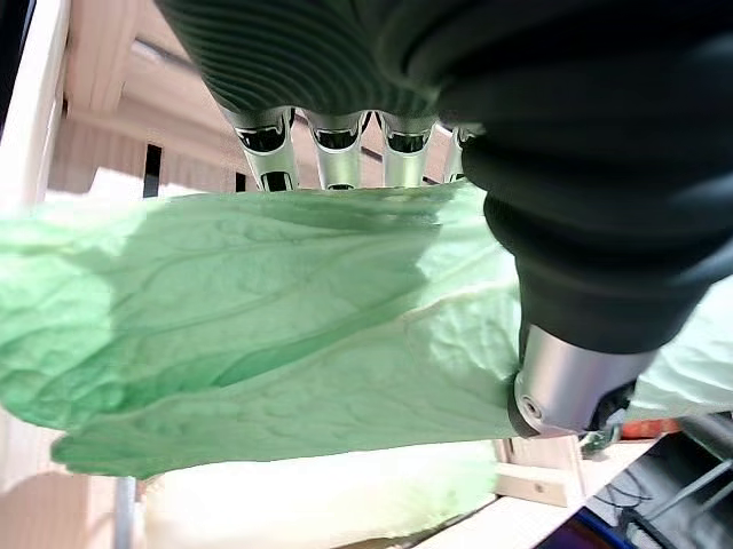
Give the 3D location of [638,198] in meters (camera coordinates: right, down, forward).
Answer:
(0.038, -0.014, 0.052)

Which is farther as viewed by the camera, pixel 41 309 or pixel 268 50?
pixel 41 309

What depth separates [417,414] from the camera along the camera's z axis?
12.1 cm

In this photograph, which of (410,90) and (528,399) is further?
(528,399)

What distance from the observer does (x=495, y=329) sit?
0.119 meters

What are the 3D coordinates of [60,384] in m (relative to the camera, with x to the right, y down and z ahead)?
(-0.095, 0.027, 0.109)

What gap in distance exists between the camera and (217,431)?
0.380ft

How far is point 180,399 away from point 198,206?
0.065 m

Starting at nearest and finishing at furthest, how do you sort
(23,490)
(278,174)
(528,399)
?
(528,399)
(278,174)
(23,490)

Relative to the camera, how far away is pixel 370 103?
0.271 feet

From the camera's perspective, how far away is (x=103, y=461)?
0.362ft

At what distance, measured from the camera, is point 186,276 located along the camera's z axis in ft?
0.384

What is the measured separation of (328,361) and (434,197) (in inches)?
2.79

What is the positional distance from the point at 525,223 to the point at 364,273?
0.211 ft

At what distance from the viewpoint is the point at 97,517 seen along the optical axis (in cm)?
23.6

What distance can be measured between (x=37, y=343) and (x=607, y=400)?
0.159 metres

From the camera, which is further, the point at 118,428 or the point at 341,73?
the point at 118,428

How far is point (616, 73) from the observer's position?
46mm

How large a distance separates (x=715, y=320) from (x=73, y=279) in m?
0.201

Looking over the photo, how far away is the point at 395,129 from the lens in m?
0.132

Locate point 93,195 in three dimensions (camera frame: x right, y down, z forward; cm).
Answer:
(-23.4, -8.4, 30.0)

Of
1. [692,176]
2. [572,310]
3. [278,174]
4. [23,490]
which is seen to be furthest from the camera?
[23,490]

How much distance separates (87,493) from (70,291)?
204 millimetres
